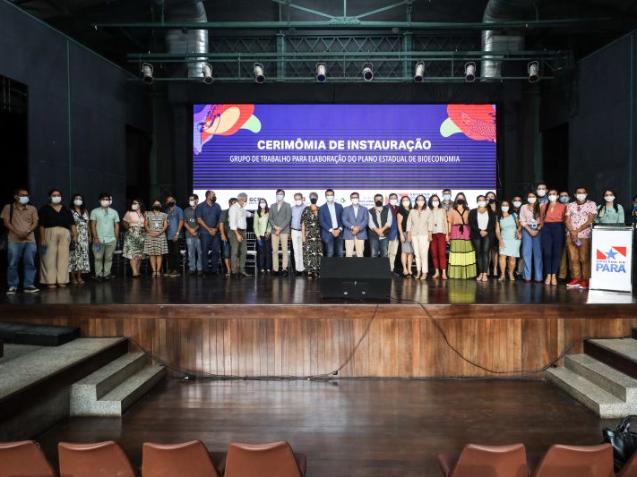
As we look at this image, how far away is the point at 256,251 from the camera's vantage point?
7827mm

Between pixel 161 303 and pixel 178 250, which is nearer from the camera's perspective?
pixel 161 303

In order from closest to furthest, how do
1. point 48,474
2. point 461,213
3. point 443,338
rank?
point 48,474 → point 443,338 → point 461,213

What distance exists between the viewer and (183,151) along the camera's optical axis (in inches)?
379

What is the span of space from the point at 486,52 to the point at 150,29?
6.31 m

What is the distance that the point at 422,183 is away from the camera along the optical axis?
378 inches

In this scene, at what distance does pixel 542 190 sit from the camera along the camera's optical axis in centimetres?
668

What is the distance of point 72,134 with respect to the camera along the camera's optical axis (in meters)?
7.79

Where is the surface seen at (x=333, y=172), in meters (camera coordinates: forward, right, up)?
(9.63, 0.31, 1.35)

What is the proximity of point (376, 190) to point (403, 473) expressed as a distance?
7.31m

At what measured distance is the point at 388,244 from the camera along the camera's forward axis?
7503 mm

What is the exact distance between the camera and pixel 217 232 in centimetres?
764

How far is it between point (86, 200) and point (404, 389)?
639 cm

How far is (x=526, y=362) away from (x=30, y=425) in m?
4.14

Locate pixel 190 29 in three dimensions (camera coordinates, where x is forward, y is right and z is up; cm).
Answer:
(891, -239, 390)

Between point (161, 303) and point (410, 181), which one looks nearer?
point (161, 303)

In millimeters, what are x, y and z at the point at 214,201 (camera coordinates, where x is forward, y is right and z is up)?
(7829, -1705, 603)

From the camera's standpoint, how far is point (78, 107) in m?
7.96

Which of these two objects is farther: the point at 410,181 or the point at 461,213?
the point at 410,181

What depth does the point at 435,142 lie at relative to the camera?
9.54 meters

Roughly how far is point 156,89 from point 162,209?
3.09 m

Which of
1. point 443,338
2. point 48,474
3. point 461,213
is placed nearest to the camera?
point 48,474

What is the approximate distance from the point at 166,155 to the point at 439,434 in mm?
8442
